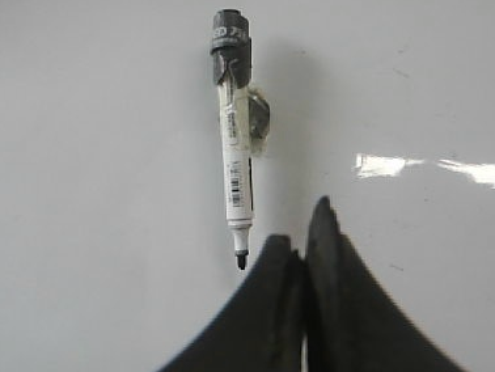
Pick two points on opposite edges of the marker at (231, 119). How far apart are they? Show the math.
Actual size ≈ 12.1 cm
Edges: (230, 9), (234, 240)
Apparent size = √((234 − 230)² + (240 − 9)²) = 231 px
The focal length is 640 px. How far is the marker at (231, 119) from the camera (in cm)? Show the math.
Distance from the camera = focal length × actual size ÷ apparent size = 640 × 12.1 ÷ 231 = 33.5 cm
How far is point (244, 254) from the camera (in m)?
0.340
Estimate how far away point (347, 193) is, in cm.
35.4
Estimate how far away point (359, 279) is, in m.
0.097
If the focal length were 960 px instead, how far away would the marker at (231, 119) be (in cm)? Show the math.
Distance from the camera = focal length × actual size ÷ apparent size = 960 × 12.1 ÷ 231 = 50.3 cm
